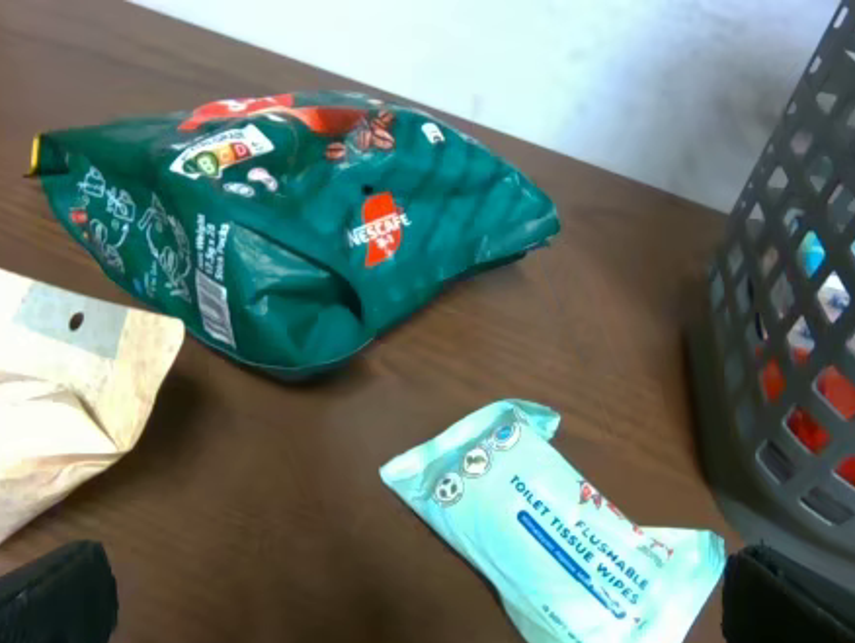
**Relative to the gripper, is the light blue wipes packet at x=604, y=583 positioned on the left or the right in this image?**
right

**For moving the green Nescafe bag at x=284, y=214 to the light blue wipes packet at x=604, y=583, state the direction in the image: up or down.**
down

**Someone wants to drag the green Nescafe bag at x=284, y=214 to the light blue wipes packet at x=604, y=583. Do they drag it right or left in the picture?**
right

